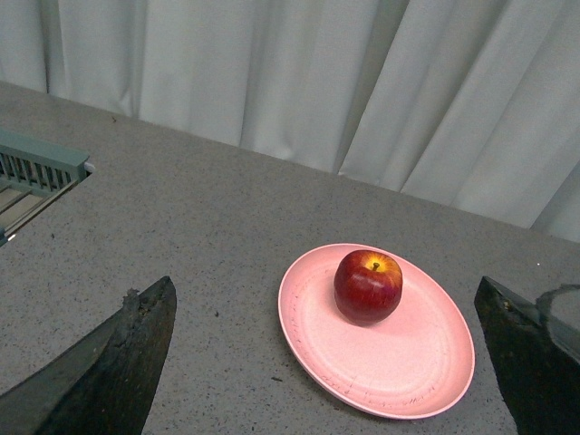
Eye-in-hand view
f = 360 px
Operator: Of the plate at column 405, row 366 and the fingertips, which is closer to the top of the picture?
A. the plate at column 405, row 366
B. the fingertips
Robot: B.
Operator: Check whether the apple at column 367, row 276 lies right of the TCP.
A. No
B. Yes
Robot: B.
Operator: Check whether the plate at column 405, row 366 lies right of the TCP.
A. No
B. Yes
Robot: B.
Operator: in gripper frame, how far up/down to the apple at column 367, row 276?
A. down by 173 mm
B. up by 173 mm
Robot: A.
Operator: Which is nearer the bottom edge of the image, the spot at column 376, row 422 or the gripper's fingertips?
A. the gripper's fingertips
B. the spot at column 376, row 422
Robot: B.
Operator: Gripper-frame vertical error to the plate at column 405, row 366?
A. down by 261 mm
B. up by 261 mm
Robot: A.
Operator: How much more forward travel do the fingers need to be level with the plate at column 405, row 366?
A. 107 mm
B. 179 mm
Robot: B.
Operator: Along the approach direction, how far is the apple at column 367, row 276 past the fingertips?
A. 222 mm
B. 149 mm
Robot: A.
